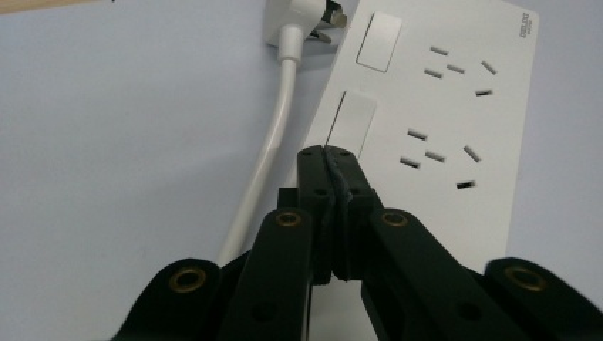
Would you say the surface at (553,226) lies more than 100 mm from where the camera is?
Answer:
Yes.
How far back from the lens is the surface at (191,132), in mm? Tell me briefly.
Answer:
Estimated at 143 mm.
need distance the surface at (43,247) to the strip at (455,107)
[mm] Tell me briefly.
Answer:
About 179 mm, straight-line.
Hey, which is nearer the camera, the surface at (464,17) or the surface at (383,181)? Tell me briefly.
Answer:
The surface at (383,181) sits closer.
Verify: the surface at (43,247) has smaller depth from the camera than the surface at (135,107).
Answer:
Yes.
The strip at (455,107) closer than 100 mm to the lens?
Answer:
No.
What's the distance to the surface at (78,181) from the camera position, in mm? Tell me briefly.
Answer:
Close to 132 mm.
